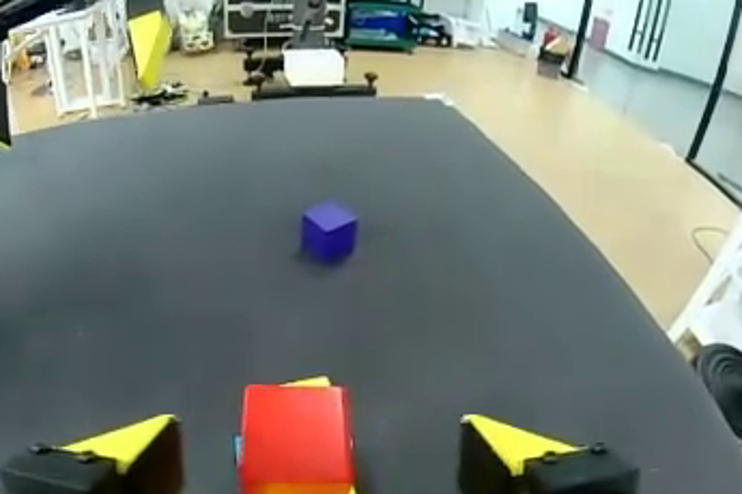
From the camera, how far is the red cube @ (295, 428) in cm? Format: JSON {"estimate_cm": 11.6}
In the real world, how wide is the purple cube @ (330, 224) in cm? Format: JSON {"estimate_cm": 4.1}
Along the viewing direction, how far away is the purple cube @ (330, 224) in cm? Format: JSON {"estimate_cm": 33.7}
